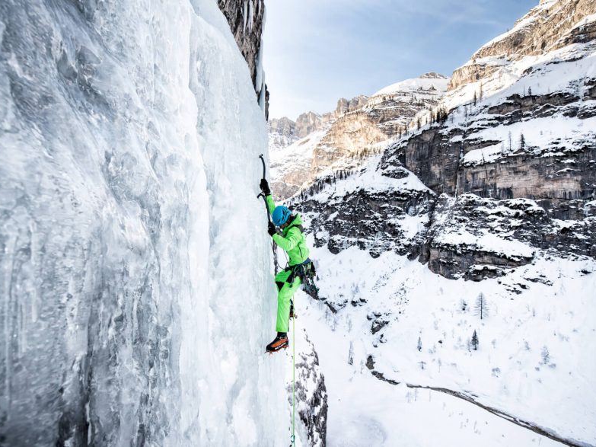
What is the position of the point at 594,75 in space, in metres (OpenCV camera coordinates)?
(42.09, -21.01, 40.17)

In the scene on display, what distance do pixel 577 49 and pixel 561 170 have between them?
30758 mm

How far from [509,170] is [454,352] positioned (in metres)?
26.5

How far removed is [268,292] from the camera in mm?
4379

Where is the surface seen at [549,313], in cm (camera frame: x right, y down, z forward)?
(2474, 882, 2785)

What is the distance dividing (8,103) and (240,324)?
2741mm

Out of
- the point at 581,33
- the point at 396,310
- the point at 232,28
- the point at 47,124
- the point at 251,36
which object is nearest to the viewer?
the point at 47,124

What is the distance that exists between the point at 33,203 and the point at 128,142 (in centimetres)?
90

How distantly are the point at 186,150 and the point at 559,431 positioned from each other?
26.8 m

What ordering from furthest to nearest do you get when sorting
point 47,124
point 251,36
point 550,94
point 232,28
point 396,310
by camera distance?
point 550,94 > point 396,310 > point 251,36 > point 232,28 > point 47,124

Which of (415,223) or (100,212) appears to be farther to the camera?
(415,223)

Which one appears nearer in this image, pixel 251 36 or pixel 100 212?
pixel 100 212

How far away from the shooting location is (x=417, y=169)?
2050 inches

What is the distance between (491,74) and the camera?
222ft

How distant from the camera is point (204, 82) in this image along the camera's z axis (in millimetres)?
3315

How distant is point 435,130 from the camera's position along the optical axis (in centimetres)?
5060

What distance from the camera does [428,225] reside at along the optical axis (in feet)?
145

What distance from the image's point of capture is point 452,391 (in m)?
22.5

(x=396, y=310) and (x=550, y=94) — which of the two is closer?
(x=396, y=310)

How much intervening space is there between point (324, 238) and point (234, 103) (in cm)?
5479

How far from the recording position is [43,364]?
1085mm

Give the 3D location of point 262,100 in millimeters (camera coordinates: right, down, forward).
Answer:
(-943, -3328, 7801)

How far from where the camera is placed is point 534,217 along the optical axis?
3504 centimetres
